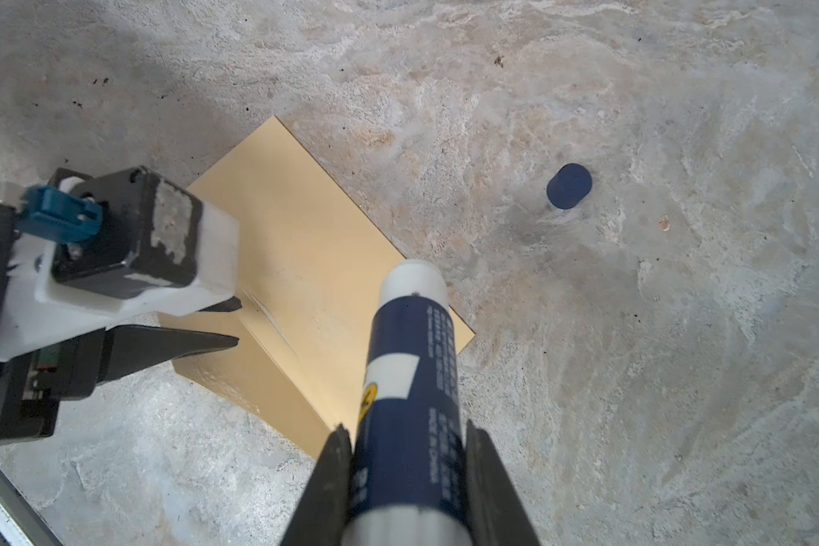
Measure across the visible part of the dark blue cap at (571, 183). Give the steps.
Real size ~ 3.3 cm
Endpoints: (552, 203), (586, 169)
Apparent size = sqrt((586 - 552)**2 + (203 - 169)**2) = 48 px
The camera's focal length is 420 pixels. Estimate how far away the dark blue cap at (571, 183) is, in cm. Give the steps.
Distance from the camera = focal length * real size / apparent size = 420 * 3.3 / 48 = 28.9 cm
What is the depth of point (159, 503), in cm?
26.7
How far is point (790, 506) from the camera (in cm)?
27.0
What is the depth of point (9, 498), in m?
0.27
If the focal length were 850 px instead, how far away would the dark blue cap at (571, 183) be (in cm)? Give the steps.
Distance from the camera = focal length * real size / apparent size = 850 * 3.3 / 48 = 58.4 cm
